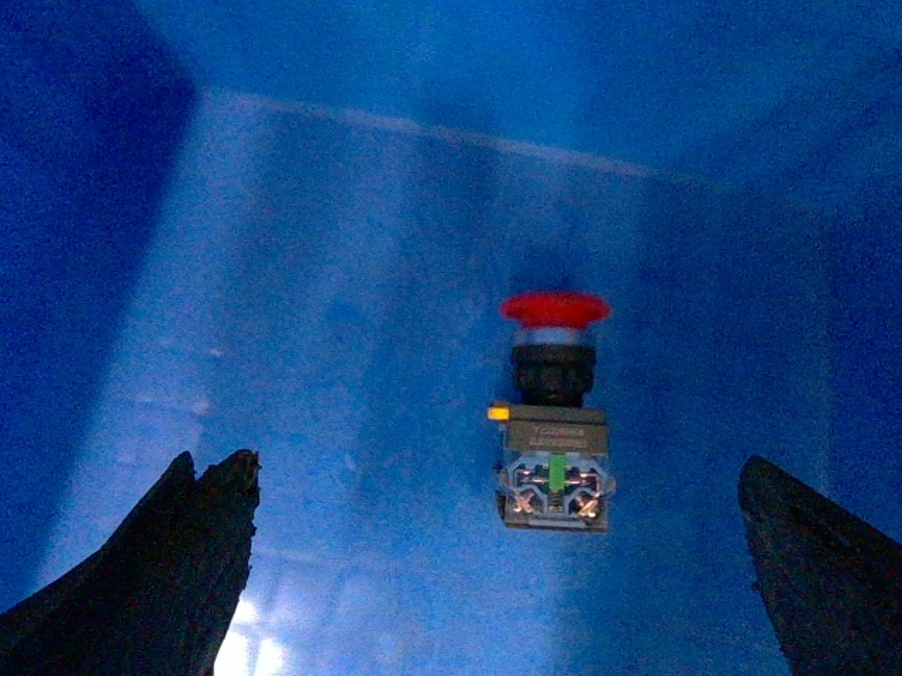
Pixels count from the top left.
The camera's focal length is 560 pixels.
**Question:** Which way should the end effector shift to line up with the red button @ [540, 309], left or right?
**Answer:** right

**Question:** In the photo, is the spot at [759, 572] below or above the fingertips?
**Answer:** below

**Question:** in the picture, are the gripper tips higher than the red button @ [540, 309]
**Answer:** no

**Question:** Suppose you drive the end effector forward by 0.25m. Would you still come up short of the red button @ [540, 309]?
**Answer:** no

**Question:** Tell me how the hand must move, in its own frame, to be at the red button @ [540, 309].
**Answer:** 0.026m to the right; 0.028m down; 0.122m forward

